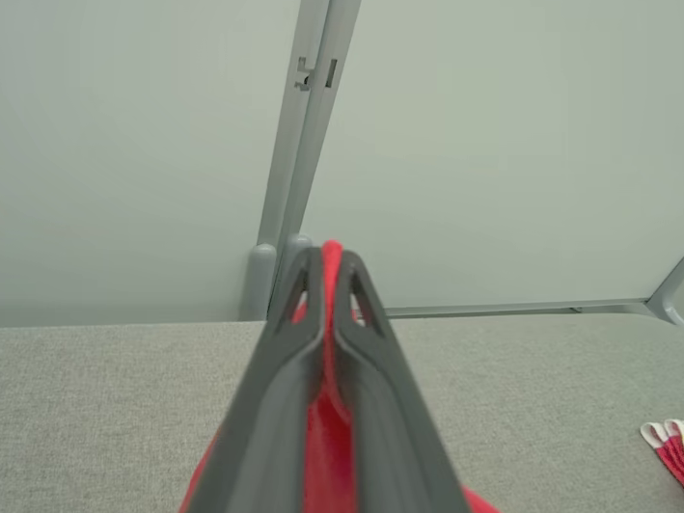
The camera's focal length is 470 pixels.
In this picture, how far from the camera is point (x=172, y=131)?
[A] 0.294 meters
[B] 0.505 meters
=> [B] 0.505 meters
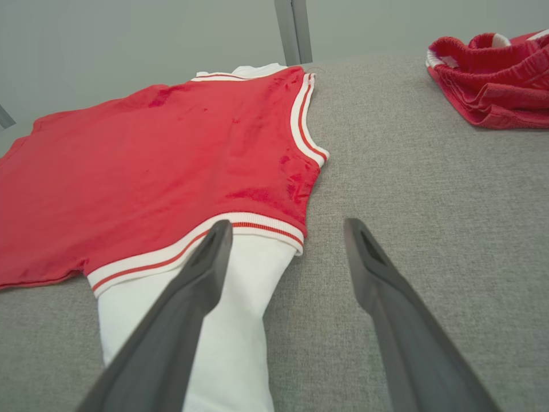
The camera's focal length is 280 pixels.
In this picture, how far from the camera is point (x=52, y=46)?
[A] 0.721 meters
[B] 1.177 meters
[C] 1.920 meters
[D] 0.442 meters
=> [A] 0.721 meters
